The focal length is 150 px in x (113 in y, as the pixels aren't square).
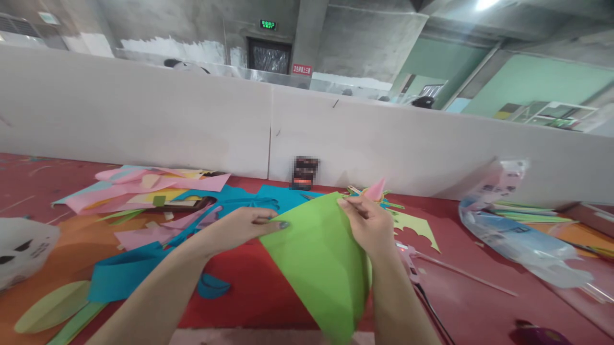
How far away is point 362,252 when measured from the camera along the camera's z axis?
227 mm

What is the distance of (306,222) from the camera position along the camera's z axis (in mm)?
228

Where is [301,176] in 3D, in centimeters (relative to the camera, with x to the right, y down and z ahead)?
(0.3, 2.1, 56.9)

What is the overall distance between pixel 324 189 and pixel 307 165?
18.9cm

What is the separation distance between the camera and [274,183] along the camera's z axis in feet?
1.993

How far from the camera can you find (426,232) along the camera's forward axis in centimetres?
47.4

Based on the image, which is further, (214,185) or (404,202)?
(404,202)

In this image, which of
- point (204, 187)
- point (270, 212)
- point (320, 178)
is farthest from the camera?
point (320, 178)

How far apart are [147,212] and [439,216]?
3.094 ft

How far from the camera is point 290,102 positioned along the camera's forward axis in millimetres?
392

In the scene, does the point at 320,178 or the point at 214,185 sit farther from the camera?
the point at 320,178

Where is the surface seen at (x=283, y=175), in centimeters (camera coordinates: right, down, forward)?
(-6.3, 1.7, 58.0)

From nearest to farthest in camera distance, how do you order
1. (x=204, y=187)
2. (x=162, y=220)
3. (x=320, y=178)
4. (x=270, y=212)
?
(x=270, y=212) < (x=162, y=220) < (x=204, y=187) < (x=320, y=178)

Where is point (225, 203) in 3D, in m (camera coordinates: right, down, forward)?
(-0.221, 0.123, 0.444)

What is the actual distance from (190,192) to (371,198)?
0.557 m

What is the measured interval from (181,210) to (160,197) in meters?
0.079

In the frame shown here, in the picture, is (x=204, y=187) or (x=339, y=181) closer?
(x=204, y=187)

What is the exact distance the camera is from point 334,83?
2.405m

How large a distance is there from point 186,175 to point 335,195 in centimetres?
53.8

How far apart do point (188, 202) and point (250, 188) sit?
0.185 meters

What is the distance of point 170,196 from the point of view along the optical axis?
1.393 ft

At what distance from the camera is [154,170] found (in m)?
0.525

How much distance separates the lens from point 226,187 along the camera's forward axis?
51.5cm
